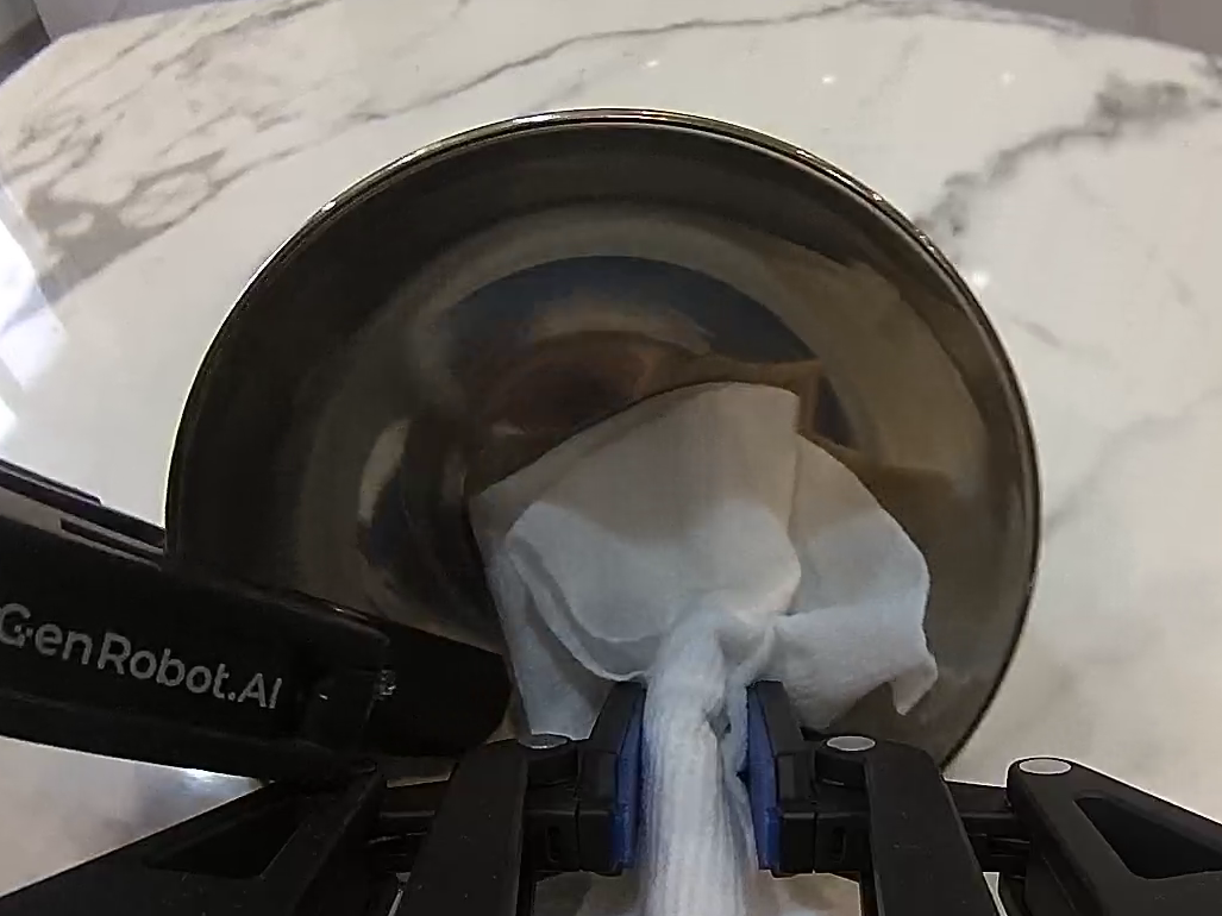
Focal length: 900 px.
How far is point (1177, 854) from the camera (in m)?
0.071
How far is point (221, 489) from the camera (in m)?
0.114
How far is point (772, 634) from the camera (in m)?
0.134
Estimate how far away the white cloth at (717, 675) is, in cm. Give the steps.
Real size ≈ 6.3 cm
Edge pixels: (528, 723), (922, 625)
Size in pixels = √((922 - 528)² + (723 - 625)²) = 406 px
Depth = focal length × real size / size in pixels = 900 × 6.3 / 406 = 14.0 cm
